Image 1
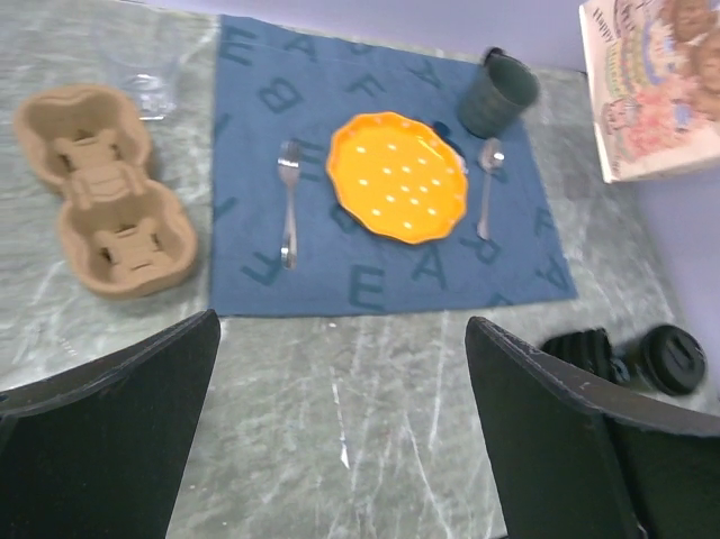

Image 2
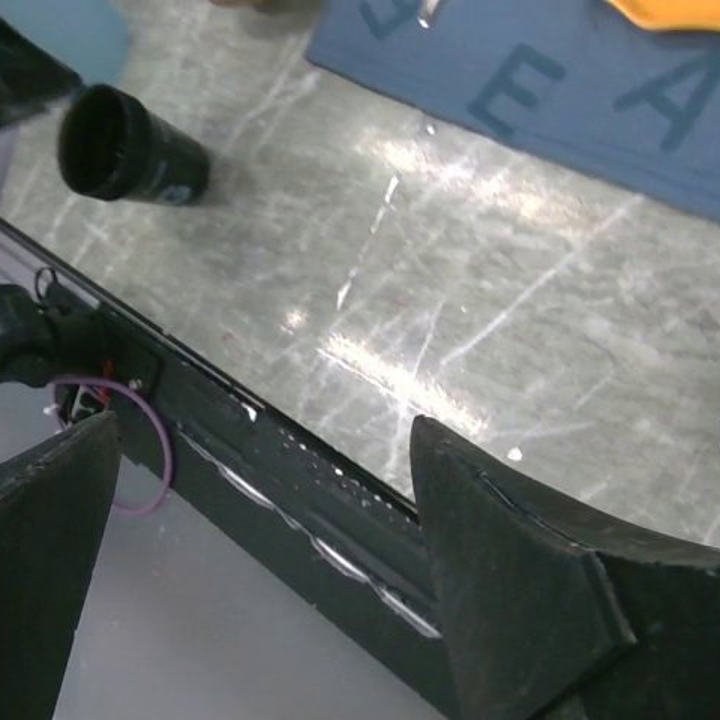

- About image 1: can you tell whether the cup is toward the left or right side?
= right
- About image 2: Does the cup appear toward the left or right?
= left
